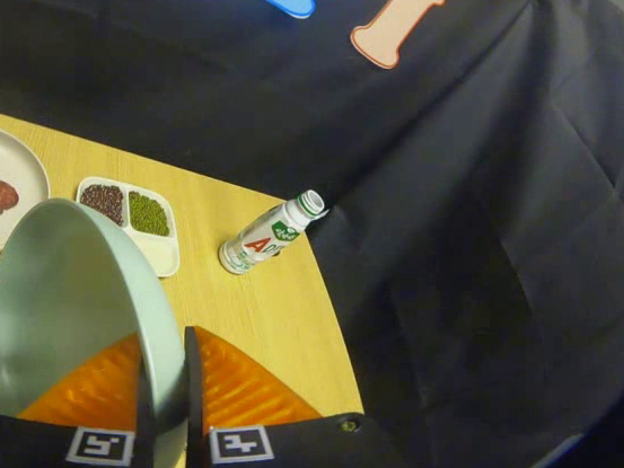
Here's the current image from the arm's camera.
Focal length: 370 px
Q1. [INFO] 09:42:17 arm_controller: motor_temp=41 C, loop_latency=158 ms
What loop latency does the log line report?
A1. The log line reports a loop latency of 158 ms.

Q2. camera to the point at (194, 368) distance pls
A2. 4.2 in or so.

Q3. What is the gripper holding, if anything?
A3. A pale green bowl

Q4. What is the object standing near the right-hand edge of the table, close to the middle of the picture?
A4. An open white bottle

Q5. Find the depth of the point at (18, 188).
A5. 13.8 in.

Q6. The point at (177, 2) is it farther from camera than the wooden table at (266, 309)? Return a boolean.
A6. false

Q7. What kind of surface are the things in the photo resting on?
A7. They are on a light wooden table with dark fabric around it.

